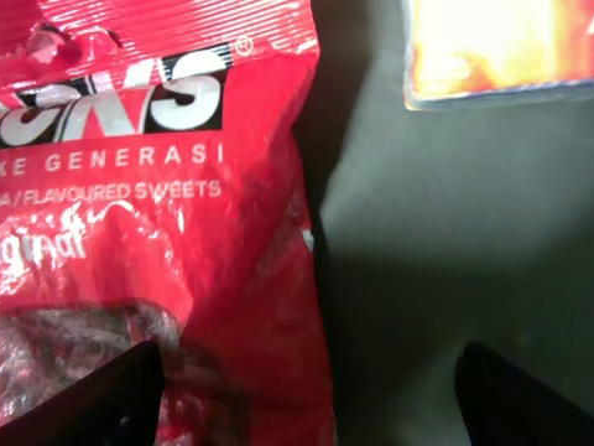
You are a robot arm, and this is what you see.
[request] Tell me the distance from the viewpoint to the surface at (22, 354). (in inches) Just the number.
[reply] 3.5
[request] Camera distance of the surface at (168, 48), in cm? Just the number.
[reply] 9.0
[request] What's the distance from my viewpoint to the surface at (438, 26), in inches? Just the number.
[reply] 2.6
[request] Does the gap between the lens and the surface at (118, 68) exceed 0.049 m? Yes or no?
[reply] Yes.
